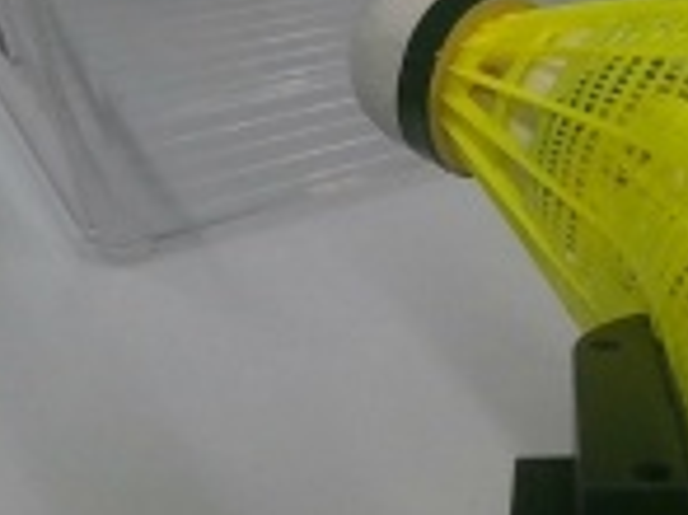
The camera depth at the spot at pixel 16,91 is 33cm.
Of the spot at pixel 461,250 and the spot at pixel 100,428, the one nearer the lens is the spot at pixel 100,428.
A straight line from the spot at pixel 400,236 to the spot at pixel 358,423 would be 7cm long.
From where the picture was taken, the spot at pixel 400,236 is about 29cm away.
From the viewpoint of this photo, the spot at pixel 451,404 is 24cm away.
